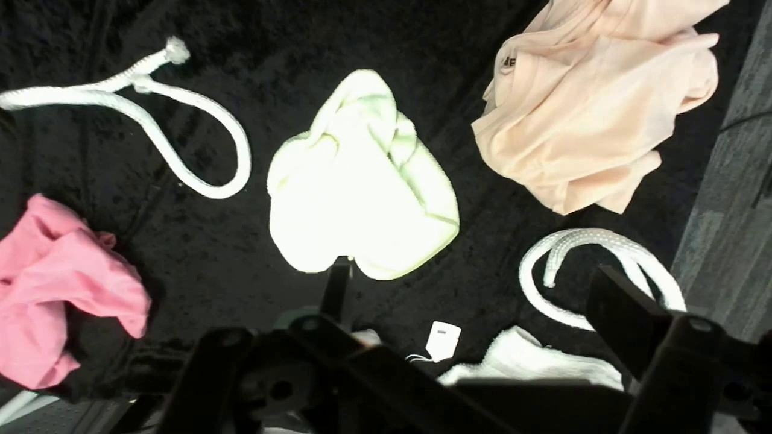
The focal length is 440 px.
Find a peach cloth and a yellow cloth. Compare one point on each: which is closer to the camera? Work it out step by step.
Peach cloth: pixel (597, 114), depth ≈ 35.5 cm
Yellow cloth: pixel (362, 187), depth ≈ 42.0 cm
Compare the depths: 35.5 < 42.0
Answer: peach cloth
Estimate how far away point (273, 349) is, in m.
0.113
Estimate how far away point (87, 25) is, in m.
0.445
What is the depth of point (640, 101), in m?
0.359
